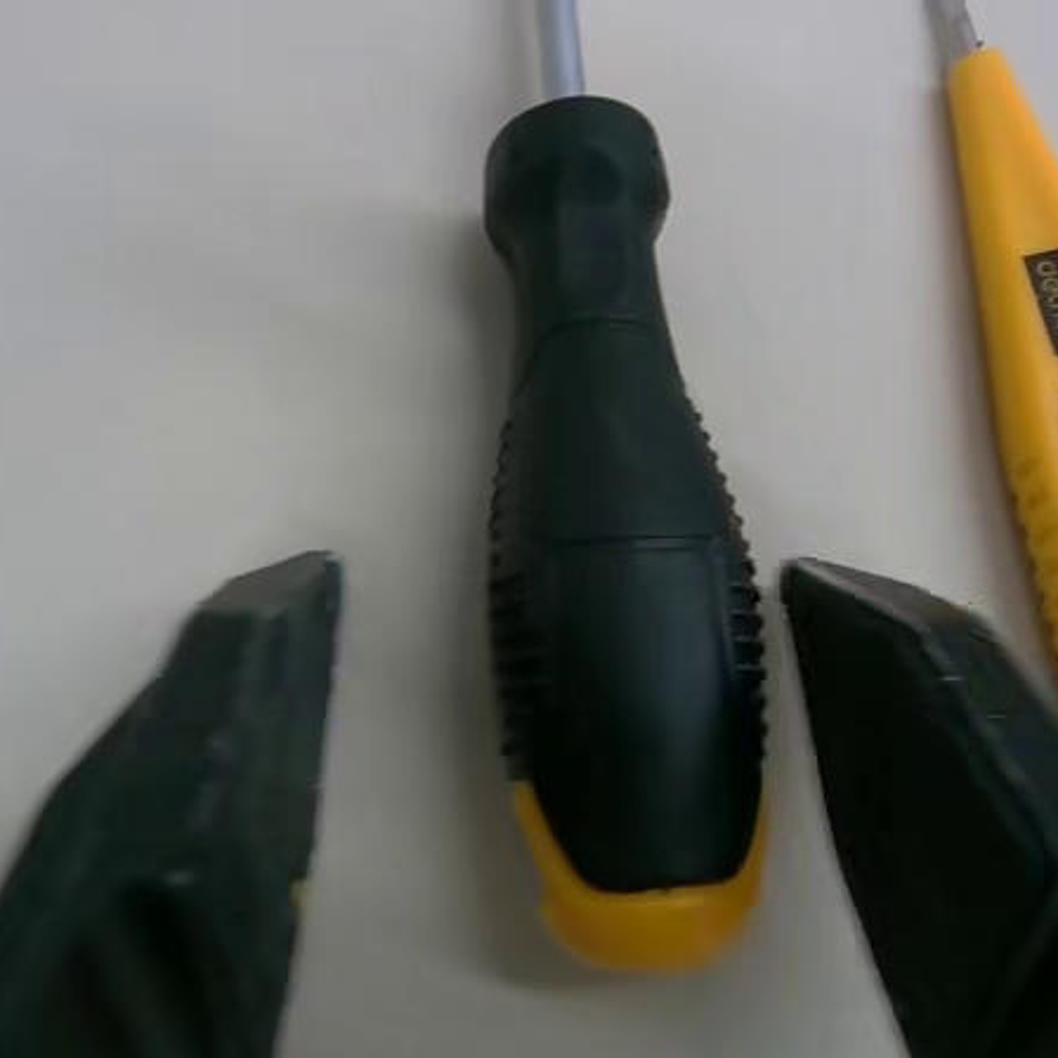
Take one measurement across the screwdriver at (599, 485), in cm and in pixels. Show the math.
Actual size ≈ 2.4 cm
Edge pixels: (495, 489), (723, 481)
Size in pixels = √((723 − 495)² + (489 − 481)²) = 228 px
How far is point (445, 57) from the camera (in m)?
0.12
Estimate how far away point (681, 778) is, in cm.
7.8
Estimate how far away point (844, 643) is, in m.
0.08
